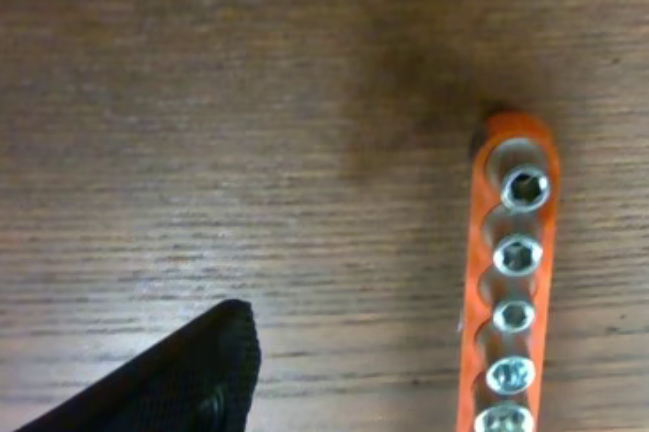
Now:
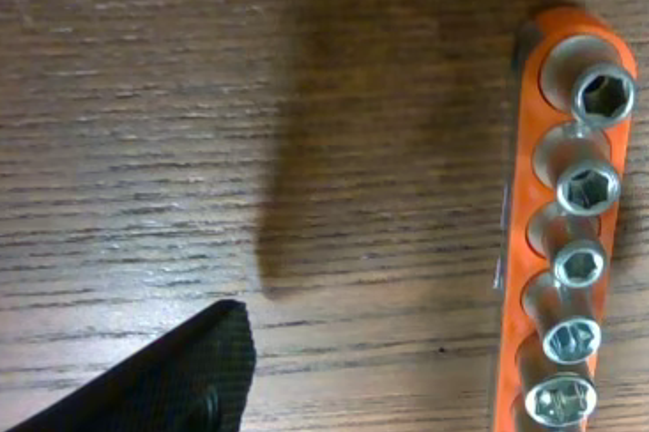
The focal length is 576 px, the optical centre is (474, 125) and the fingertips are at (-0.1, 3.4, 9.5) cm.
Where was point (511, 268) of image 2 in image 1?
[467, 315]
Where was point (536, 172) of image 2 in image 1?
[484, 240]
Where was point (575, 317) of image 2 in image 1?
[514, 356]
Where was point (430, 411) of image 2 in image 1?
out of view
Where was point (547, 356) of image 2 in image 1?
[490, 387]
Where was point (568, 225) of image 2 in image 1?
[506, 283]
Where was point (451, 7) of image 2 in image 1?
[424, 110]
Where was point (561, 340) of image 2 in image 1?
[503, 375]
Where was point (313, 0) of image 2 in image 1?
[319, 102]
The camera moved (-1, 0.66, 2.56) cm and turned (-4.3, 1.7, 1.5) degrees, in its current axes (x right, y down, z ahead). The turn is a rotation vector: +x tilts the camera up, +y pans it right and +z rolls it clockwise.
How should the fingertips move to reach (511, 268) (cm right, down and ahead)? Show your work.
In image 1: (467, 315)
Lens distortion: small
With the camera's turn undone = (467, 315) rotated by (4.3, -1.7, -1.5) degrees = (455, 269)
Disparity in x = 455 - 511 = -56 px
Pixels from centre = 455 - 474 = -19 px
Depth = (focal length · move right - pixels from centre · move ahead) / disparity = (576 · (-1) - (-19) · 2.56) / (-56) = (-576 - (-48.64)) / (-56) = -527.36 / (-56) = 9.4 cm
Right of the camera = (x - centre x) · depth / focal length = (511 - 474) · 9.4 / 576 = 0.6 cm
Down from the camera = (y - centre y) · depth / focal length = (268 - 125) · 9.4 / 576 = 2.3 cm
From the fingertips = (right, down, depth) - fingertips = (0.6, 2.3, 9.4) - (-0.1, 3.4, 9.5) = (0.7, -1.1, -0.1) cm
Would closing now pinch that exact spot? yes
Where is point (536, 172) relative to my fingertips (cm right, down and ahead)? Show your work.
In image 1: (484, 240)
Lens distortion: small
With the camera's turn undone = (484, 240) rotated by (4.3, -1.7, -1.5) degrees = (469, 196)
Disparity in x = 469 - 536 = -67 px
Pixels from centre = 469 - 474 = -5 px
Depth = (focal length · move right - pixels from centre · move ahead) / disparity = (576 · (-1) - (-5) · 2.56) / (-67) = (-576 - (-12.8)) / (-67) = -563.2 / (-67) = 8.4 cm
Right of the camera = (x - centre x) · depth / focal length = (536 - 474) · 8.4 / 576 = 0.9 cm
Down from the camera = (y - centre y) · depth / focal length = (172 - 125) · 8.4 / 576 = 0.7 cm
From the fingertips = (right, down, depth) - fingertips = (0.9, 0.7, 8.4) - (-0.1, 3.4, 9.5) = (1.0, -2.7, -1.1) cm
Would closing now pinch that exact spot? no
